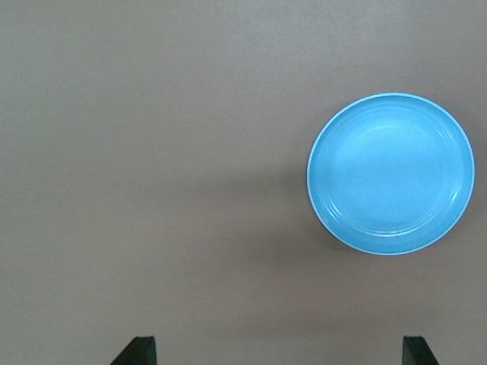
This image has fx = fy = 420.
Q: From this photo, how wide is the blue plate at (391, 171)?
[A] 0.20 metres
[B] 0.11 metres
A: [A] 0.20 metres
